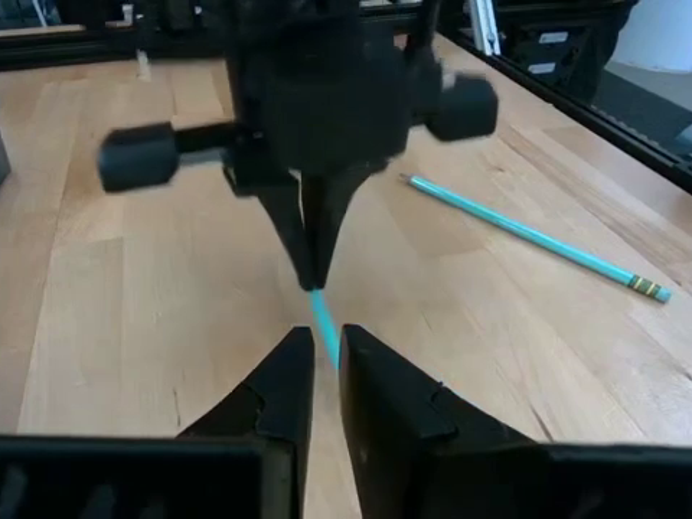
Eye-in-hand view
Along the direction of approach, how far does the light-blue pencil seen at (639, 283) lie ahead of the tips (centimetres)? It's 15.9cm.
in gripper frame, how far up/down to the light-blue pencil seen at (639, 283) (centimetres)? Move the gripper 4.9cm down.
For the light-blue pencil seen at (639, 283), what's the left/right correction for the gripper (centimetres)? 20.2cm to the right.
